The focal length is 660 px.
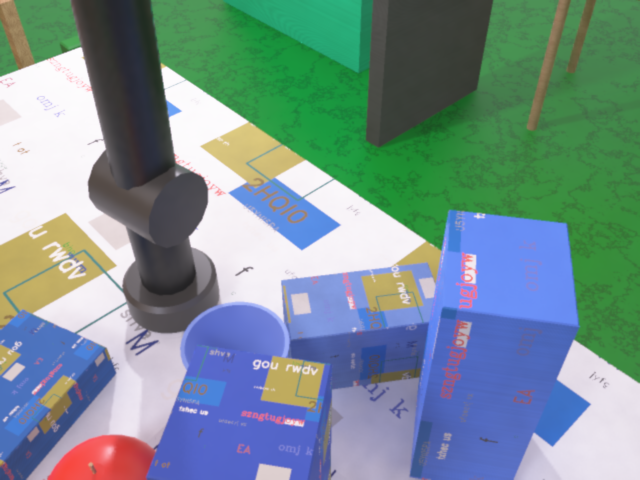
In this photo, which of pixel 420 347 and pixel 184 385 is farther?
pixel 420 347

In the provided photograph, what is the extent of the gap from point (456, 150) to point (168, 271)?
143.2cm

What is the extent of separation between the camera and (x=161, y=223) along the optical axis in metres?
0.50

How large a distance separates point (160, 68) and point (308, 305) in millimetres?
205

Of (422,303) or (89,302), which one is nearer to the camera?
(422,303)

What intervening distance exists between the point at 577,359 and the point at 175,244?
1.152ft

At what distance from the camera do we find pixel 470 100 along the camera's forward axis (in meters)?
2.05

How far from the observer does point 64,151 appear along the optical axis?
2.561 feet

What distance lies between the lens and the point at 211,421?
29.9 centimetres

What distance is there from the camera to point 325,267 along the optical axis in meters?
0.64

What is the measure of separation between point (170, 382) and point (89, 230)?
0.22 m

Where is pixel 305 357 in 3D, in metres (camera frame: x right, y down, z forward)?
(-0.011, 0.090, 0.507)

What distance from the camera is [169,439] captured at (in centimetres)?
29.3

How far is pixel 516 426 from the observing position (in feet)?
1.37

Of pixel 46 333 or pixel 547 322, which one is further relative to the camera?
pixel 46 333

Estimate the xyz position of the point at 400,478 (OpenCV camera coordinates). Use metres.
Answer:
(0.060, 0.177, 0.490)

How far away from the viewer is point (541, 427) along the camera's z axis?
51.9cm

